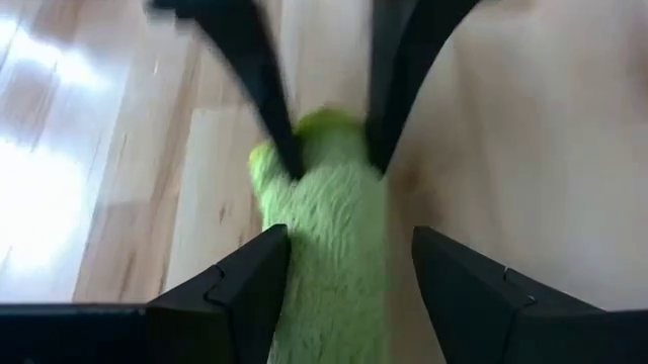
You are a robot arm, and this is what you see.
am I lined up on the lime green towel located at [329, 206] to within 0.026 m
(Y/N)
Y

